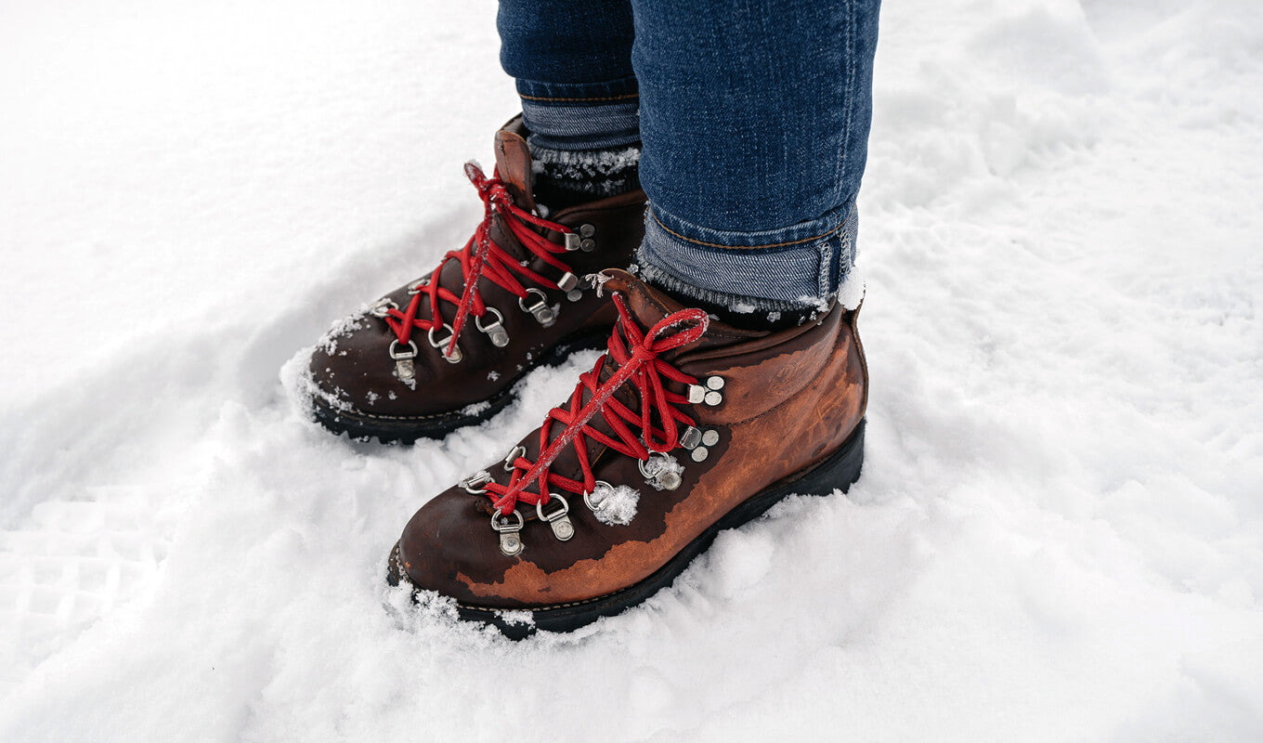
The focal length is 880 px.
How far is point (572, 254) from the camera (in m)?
0.651
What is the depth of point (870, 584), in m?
0.554
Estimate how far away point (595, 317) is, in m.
0.692
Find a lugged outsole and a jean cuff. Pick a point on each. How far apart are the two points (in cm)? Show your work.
Lugged outsole: at (669, 571), depth: about 56.4 cm
Jean cuff: at (751, 262), depth: about 46.9 cm
Offset across the image: about 19.0 cm
Depth offset = 56.4 - 46.9 = 9.5 cm
Distance = sqrt(offset across the image^2 + depth offset^2) = sqrt(19.0^2 + 9.5^2) = 21.2 cm
